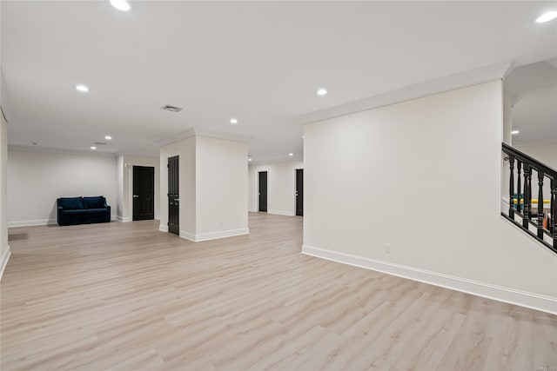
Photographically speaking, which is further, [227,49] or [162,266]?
[162,266]

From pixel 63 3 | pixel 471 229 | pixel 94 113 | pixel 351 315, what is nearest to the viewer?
pixel 63 3

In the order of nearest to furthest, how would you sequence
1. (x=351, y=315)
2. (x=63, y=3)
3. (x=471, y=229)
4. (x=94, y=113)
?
(x=63, y=3)
(x=351, y=315)
(x=471, y=229)
(x=94, y=113)

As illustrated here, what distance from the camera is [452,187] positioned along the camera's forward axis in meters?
3.19

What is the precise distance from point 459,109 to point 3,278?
6253 millimetres

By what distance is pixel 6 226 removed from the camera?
4508mm

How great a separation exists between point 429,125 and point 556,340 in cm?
242

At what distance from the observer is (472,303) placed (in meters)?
2.77

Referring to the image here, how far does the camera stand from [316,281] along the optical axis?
3439mm

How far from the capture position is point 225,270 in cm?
388

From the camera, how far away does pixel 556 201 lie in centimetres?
266

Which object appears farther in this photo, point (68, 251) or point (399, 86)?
point (68, 251)

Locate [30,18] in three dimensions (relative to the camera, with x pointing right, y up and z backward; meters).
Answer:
(-1.95, 1.32, -2.05)

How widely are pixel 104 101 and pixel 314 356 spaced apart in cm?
440

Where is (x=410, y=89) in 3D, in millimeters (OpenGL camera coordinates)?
(1748, 1281, -3459)

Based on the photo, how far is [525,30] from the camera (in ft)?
7.33

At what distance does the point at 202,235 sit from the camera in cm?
602

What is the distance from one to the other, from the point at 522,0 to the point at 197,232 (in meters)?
5.94

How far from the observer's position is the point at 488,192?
295 cm

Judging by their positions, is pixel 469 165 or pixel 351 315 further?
pixel 469 165

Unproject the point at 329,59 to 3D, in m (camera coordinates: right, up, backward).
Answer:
(0.53, 1.32, -2.72)

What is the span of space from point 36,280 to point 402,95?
5.49 m

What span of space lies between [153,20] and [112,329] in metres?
2.61
